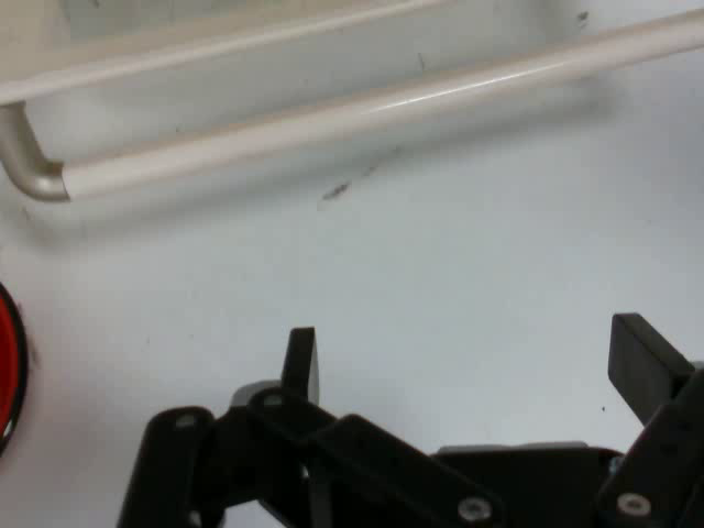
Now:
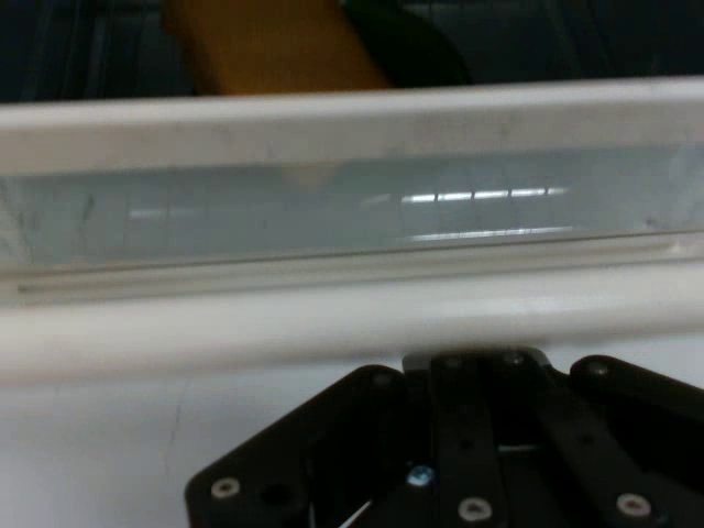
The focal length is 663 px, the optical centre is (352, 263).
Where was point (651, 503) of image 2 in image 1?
on the gripper
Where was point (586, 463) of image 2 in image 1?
on the gripper
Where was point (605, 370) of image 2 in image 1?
out of view
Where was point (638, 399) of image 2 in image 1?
out of view
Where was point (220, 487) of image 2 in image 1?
on the gripper
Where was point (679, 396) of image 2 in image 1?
out of view
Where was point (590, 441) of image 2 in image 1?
on the gripper
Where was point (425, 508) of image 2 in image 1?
on the gripper
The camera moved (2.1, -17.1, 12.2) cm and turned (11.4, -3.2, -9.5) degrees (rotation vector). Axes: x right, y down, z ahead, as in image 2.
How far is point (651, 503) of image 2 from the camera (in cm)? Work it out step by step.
Match in image 1: it moves with the camera, so can't triangulate
Depth ≈ 9.2 cm
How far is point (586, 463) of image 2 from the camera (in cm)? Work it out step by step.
Match in image 1: it moves with the camera, so can't triangulate
Depth ≈ 10.2 cm
